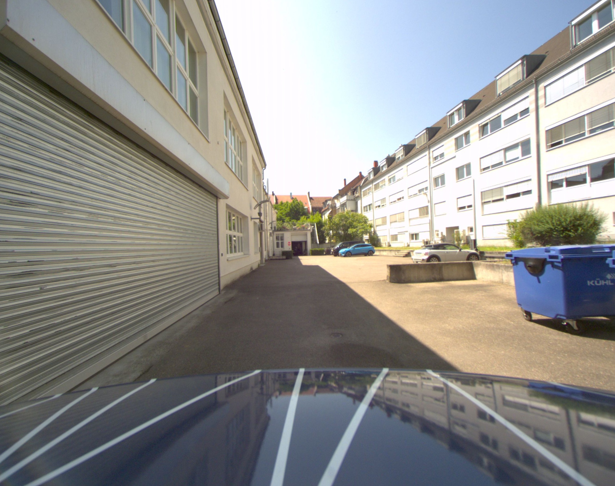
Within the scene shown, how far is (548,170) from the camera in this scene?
17424 mm

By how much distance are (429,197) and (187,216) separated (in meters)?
30.1

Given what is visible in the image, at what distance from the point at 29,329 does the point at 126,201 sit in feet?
6.71

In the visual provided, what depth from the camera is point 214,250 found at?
25.6ft

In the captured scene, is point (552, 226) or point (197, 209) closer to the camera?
point (197, 209)

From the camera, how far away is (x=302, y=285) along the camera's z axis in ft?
31.8

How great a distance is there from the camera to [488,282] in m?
8.33

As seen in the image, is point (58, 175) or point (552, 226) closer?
point (58, 175)

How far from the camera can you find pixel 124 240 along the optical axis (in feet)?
11.9

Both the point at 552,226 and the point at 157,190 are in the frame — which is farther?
the point at 552,226

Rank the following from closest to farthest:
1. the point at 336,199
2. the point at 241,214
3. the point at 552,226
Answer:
the point at 241,214 < the point at 552,226 < the point at 336,199

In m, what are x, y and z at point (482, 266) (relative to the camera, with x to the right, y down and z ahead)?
(6.22, 0.83, 8.97)

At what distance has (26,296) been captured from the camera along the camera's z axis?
7.36 ft

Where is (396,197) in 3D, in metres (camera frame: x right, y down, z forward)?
(13.26, -6.73, 37.42)

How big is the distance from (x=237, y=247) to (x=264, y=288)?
398 cm

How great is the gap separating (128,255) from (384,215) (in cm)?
4070

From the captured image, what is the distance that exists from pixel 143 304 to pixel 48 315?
145cm

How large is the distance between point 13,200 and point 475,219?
2819 centimetres

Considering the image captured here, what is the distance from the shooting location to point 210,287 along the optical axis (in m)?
7.28

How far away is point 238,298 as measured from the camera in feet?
26.3

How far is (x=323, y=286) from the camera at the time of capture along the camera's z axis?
9132mm

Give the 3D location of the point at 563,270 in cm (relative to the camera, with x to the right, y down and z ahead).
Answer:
(367, 39, 364)

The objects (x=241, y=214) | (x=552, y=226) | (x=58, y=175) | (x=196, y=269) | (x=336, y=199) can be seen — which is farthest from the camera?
(x=336, y=199)
